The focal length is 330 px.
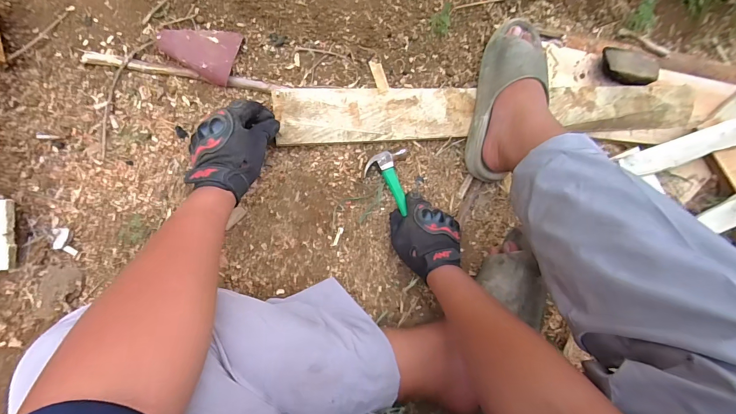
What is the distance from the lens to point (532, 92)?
51.4cm

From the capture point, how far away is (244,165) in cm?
41.9

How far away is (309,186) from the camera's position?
561 millimetres

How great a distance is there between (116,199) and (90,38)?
233 millimetres

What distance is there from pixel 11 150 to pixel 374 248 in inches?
21.19

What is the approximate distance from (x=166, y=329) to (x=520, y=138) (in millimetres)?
502

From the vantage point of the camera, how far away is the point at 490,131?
568mm

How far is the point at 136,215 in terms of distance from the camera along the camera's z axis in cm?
49.3

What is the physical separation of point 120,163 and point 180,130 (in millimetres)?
97

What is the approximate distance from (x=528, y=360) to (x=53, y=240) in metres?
0.61

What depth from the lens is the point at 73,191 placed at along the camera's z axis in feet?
1.56

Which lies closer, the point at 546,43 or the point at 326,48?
the point at 326,48

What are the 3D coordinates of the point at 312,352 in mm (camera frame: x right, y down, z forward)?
(-62, 161, 365)

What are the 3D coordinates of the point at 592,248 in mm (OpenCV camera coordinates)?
(233, 43, 343)

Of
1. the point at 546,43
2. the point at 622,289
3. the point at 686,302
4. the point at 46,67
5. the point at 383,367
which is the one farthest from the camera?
the point at 546,43

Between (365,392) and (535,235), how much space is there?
0.28 m

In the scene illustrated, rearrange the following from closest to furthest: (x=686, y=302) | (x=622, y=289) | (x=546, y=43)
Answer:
(x=686, y=302), (x=622, y=289), (x=546, y=43)

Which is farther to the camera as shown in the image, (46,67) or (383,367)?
(46,67)

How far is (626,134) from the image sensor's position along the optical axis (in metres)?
0.74

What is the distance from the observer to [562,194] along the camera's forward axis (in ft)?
1.31

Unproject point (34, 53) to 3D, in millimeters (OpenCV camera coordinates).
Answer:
(-467, -215, 463)

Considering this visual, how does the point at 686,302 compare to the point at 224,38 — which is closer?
the point at 686,302

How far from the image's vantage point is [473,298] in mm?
382
